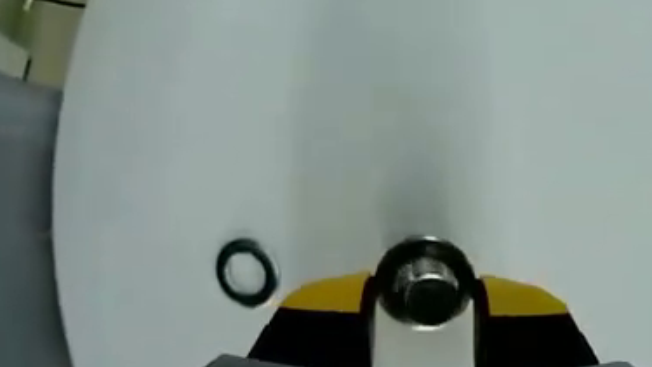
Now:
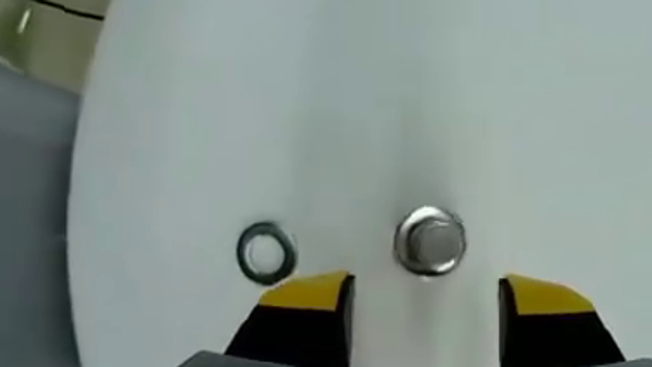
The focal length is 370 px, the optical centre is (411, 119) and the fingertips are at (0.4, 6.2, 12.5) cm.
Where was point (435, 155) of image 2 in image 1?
[434, 163]
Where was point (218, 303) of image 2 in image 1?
[203, 320]
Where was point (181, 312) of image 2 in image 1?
[169, 326]
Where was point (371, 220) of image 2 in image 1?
[361, 236]
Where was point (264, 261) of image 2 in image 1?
[245, 280]
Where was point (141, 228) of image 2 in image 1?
[127, 238]
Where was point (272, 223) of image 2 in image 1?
[253, 240]
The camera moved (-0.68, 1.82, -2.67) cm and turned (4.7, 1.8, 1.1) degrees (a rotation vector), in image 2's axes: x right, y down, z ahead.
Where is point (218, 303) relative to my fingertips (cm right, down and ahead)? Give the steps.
Match in image 1: (203, 320)
Lens distortion: too large to triangulate
Depth ≈ 16.8 cm
Right of the camera ≈ -10.8 cm
Down from the camera ≈ 10.3 cm
Offset = (right, down, depth) - fingertips = (-10.8, 10.3, 16.8) - (0.4, 6.2, 12.5) = (-11.2, 4.1, 4.3) cm
Is that point where the fingertips would close? no
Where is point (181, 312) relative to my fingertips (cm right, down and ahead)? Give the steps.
Match in image 1: (169, 326)
Lens distortion: too large to triangulate
Depth ≈ 16.3 cm
Right of the camera ≈ -13.4 cm
Down from the camera ≈ 11.3 cm
Offset = (right, down, depth) - fingertips = (-13.4, 11.3, 16.3) - (0.4, 6.2, 12.5) = (-13.8, 5.1, 3.8) cm
Is that point where the fingertips would close? no
